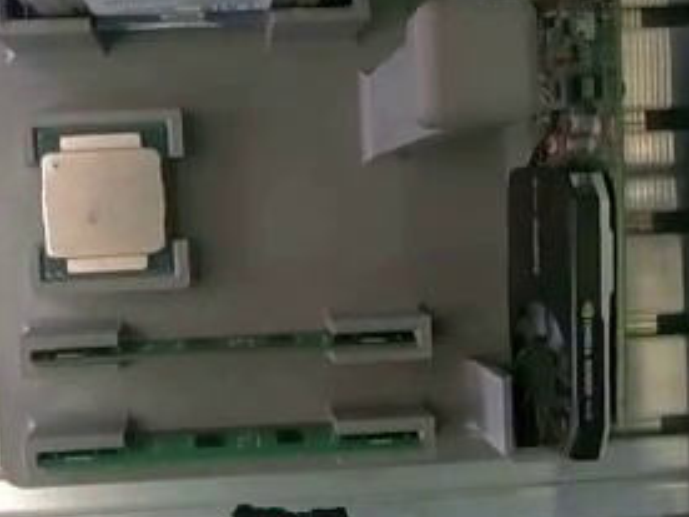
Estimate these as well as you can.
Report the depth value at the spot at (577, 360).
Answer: 31.0 cm
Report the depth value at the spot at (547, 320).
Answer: 32.5 cm
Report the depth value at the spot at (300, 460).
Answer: 37.6 cm
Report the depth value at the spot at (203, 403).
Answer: 36.6 cm
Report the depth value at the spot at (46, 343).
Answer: 33.7 cm
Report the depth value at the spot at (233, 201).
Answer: 36.4 cm
